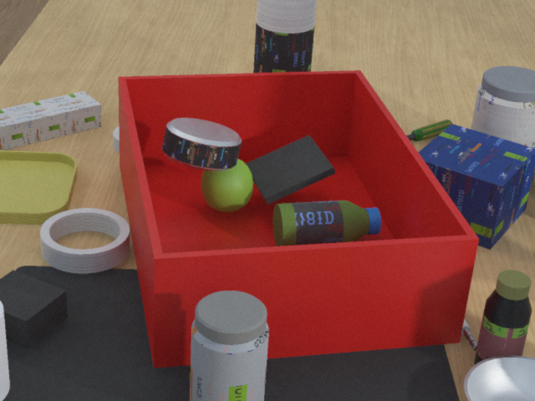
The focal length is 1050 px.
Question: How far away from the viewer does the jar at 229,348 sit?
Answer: 85.1 centimeters.

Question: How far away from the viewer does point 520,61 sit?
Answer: 169.4 centimeters.

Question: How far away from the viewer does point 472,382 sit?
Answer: 93.9 centimeters.

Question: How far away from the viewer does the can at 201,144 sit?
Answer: 111.7 centimeters.

